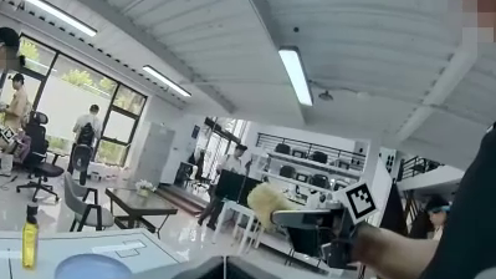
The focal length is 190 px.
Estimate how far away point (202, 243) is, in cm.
282.8
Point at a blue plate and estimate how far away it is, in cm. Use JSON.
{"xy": [90, 272], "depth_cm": 50.1}
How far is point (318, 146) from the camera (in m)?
4.45
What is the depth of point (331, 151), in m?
4.57
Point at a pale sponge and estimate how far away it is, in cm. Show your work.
Pixel: (266, 203)
Opposite edges: (255, 214), (282, 192)
Size in pixels = √((282 - 255)² + (214 - 192)²) = 35 px
Real size ≈ 6.6 cm
Distance from the camera = focal length × real size / size in pixels = 190 × 6.6 / 35 = 35.8 cm
